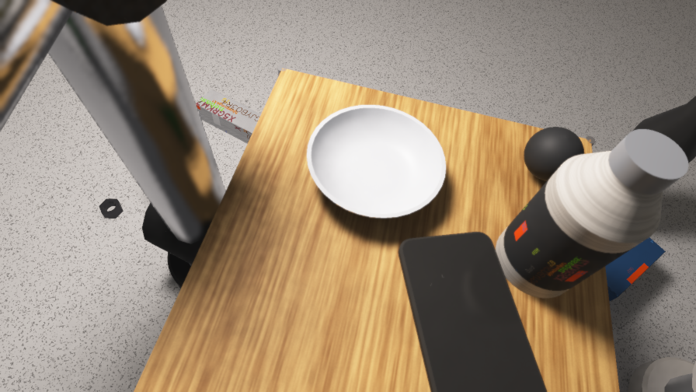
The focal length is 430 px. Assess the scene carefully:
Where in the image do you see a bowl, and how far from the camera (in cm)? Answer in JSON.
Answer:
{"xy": [376, 161], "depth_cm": 33.8}

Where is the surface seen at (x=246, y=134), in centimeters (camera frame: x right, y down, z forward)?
(-16.5, -10.1, 69.8)

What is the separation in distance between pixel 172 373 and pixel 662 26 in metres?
1.262

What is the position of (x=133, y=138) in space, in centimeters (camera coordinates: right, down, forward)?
(-15.4, -4.1, 30.9)

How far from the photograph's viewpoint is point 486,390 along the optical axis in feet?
0.823

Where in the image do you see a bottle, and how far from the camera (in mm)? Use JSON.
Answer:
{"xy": [589, 214], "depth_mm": 221}

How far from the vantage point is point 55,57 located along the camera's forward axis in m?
0.248

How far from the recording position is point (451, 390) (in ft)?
0.817

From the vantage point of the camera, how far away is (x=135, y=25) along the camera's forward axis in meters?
0.243

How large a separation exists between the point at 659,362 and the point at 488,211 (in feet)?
1.395

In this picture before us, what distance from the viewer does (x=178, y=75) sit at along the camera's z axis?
299 millimetres

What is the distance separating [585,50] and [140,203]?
0.950 metres

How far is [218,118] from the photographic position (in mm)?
706

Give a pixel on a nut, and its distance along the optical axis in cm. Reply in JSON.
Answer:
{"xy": [109, 204], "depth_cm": 63.0}

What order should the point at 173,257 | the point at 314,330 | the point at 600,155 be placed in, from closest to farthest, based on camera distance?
the point at 600,155, the point at 314,330, the point at 173,257

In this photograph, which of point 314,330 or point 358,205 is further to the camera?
point 358,205

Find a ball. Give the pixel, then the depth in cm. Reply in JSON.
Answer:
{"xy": [551, 151], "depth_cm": 31.7}

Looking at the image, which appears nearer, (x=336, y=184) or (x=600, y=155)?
(x=600, y=155)

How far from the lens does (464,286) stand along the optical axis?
284 mm

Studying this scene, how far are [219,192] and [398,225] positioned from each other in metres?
0.208

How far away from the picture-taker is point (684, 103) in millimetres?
884
